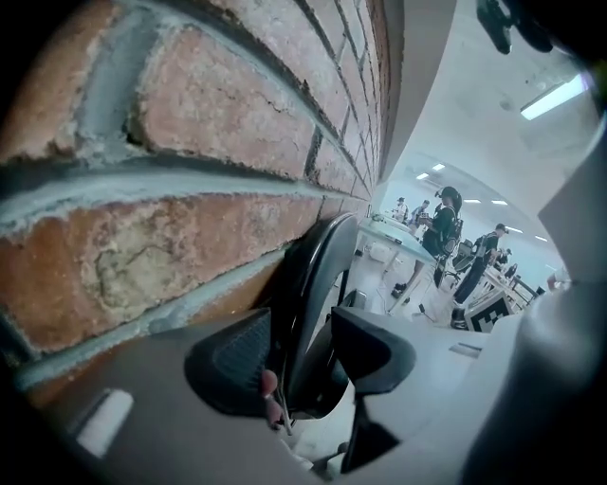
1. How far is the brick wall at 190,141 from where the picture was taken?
0.037 m
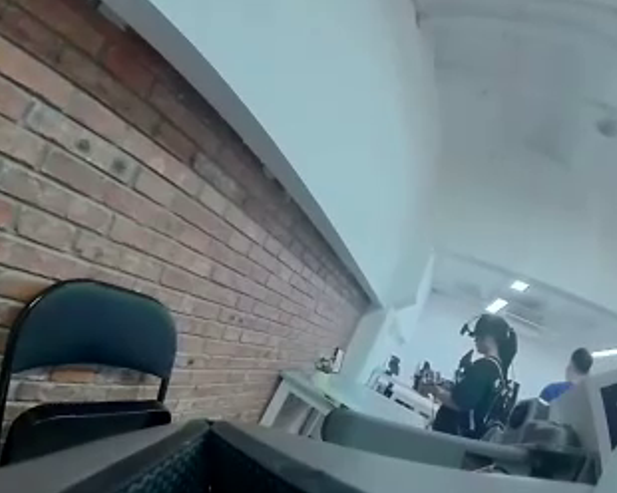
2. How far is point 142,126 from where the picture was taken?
0.529 m
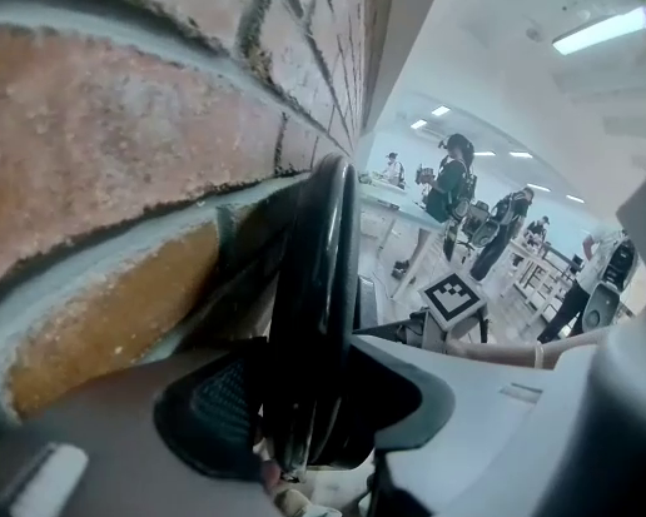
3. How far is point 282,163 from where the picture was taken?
0.141 m
